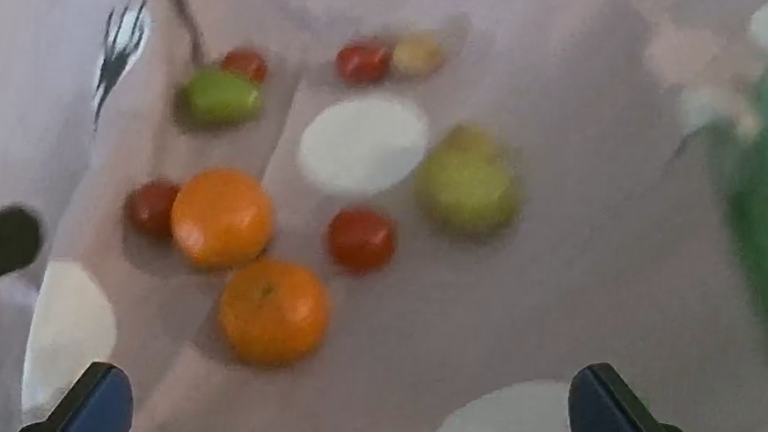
Question: After turning this image 90 degrees to the right, is the green fruit at pixel (214, 94) in the bottom or top half?
Answer: top

Question: If one arm comes in from the left edge of the photo and another from the right, which arm is farther from the green fruit at pixel (214, 94), right or left?
Answer: right

